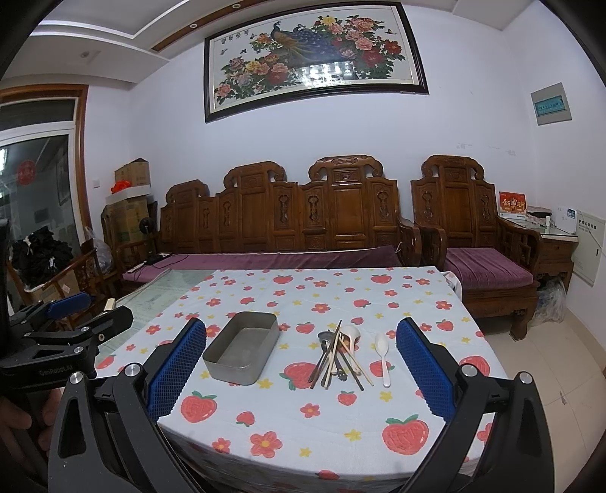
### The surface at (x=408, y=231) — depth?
Roughly 106.5 cm.

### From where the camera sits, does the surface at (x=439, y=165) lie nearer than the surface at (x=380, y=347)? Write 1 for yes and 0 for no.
0

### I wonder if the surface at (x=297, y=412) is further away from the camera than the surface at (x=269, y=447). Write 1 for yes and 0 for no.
1

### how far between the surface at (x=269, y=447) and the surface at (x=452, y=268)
It's about 109.0 cm.

